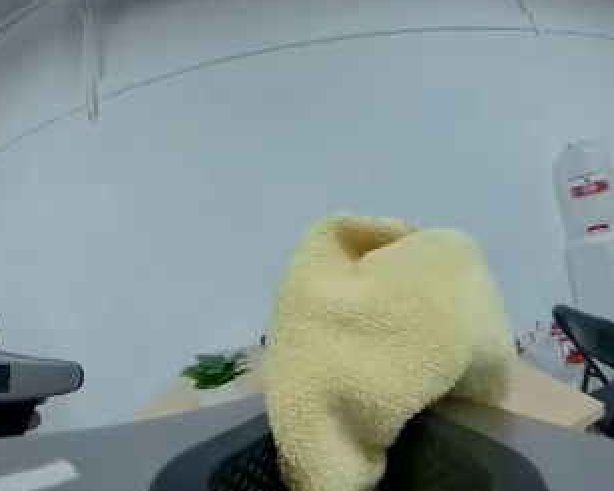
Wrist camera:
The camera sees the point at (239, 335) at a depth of 1.33 meters.
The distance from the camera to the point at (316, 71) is 1.37 meters.
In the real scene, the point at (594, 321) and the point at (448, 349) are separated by 0.80 meters, point to point.
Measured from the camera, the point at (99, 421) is 1.35 meters away.
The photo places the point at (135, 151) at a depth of 1.42 meters.
